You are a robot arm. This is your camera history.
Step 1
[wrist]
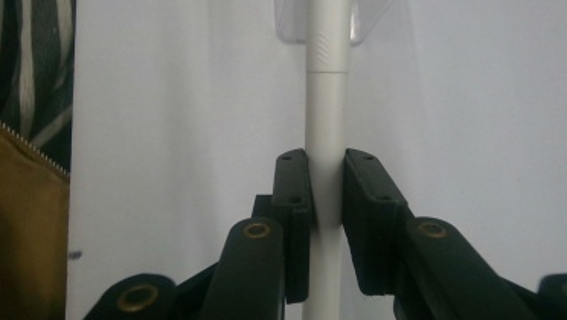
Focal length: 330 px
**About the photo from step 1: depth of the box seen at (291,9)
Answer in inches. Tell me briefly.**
Roughly 8.7 in from the viewpoint.

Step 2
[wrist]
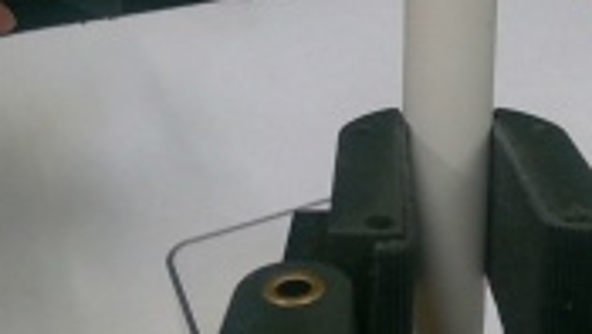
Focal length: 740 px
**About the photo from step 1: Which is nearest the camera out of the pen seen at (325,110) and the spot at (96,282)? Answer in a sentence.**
The pen seen at (325,110) is nearer the lens.

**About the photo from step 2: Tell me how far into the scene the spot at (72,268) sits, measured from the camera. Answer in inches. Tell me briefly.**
Roughly 14.3 in from the viewpoint.

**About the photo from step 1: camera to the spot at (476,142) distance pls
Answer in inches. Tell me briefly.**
Maybe 9.2 in.

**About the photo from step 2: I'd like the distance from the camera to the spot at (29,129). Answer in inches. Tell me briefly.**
Maybe 17.5 in.

